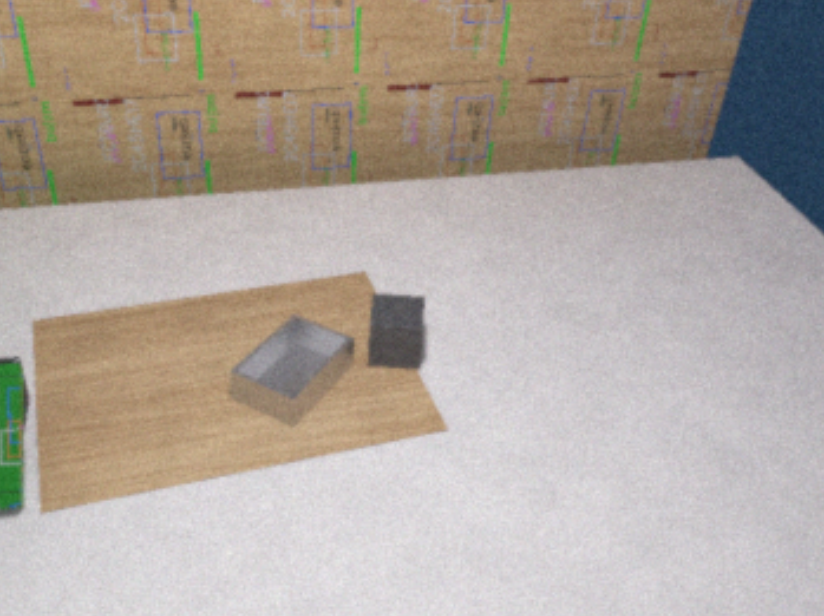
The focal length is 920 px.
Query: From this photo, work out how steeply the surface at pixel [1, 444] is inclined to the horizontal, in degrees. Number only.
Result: 35
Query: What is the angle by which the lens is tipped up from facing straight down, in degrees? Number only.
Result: 53
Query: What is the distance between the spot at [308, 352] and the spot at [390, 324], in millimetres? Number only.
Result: 106
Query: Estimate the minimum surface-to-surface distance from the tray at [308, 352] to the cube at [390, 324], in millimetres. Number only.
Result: 16
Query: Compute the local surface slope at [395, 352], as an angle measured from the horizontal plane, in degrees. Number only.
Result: 90
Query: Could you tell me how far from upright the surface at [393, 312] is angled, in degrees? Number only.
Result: 90
